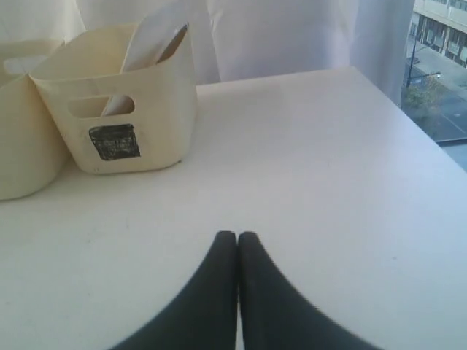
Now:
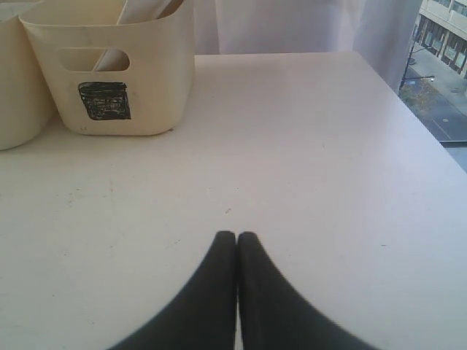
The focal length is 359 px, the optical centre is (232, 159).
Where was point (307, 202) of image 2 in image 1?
[315, 222]
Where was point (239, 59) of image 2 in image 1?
[240, 84]
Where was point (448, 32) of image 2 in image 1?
[448, 28]
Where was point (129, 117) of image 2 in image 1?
[139, 155]
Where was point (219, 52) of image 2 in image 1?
[219, 79]
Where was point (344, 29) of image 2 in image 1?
[339, 44]
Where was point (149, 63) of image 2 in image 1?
[152, 105]
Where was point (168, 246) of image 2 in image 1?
[184, 279]
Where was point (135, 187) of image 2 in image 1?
[149, 222]
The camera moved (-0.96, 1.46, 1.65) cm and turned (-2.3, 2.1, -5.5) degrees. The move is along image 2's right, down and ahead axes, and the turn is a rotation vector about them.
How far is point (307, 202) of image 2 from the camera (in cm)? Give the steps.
Same point in image 1: (315, 222)
Lens distortion: small
With the camera's turn undone = (315, 222) rotated by (2.3, -2.1, 5.5) degrees = (295, 214)
Shift in x = 295 - 307 = -12 px
Pixels from centre = 295 - 232 = 63 px
Depth = (focal length · move right - pixels from centre · move ahead) / shift = (359 · (-0.96) - 63 · 1.65) / (-12) = (-344.64 - 103.95) / (-12) = -448.59 / (-12) = 37.4 cm
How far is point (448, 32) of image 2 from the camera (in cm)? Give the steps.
Same point in image 1: (448, 28)
Lens distortion: small
With the camera's turn undone = (448, 28) rotated by (2.3, -2.1, 5.5) degrees = (445, 35)
Shift in x = 445 - 448 = -3 px, too small to triangulate
Depth by eye ≈ 277.8 cm
